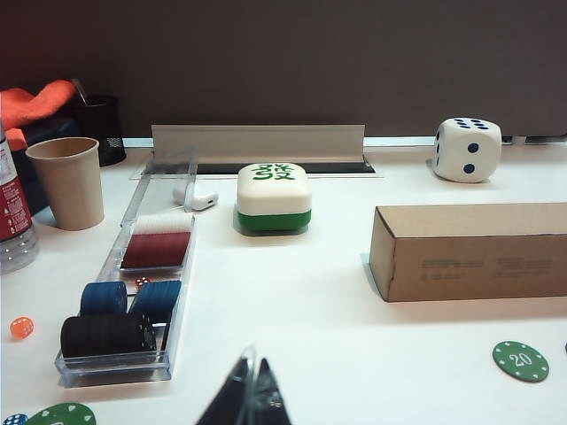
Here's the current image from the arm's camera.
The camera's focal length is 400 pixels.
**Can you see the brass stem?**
Nope

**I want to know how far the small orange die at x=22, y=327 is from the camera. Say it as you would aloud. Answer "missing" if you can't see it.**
Thirty-two centimetres

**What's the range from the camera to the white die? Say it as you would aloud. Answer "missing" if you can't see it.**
Fifty-nine centimetres

